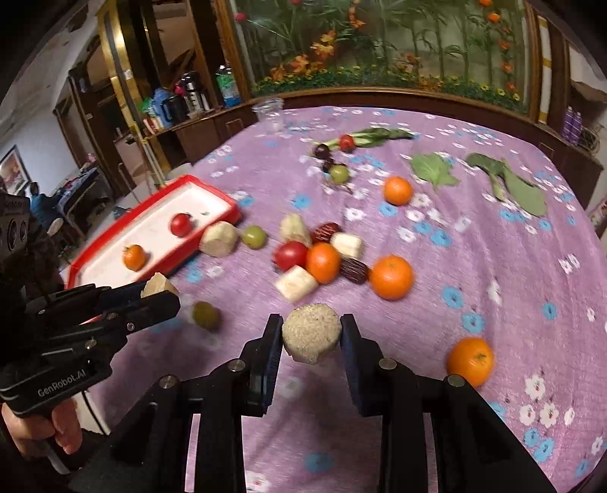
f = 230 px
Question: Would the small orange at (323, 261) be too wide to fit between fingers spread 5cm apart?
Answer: no

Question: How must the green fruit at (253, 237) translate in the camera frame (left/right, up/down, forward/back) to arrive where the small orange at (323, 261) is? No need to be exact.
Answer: right: 7cm, down: 3cm, back: 5cm

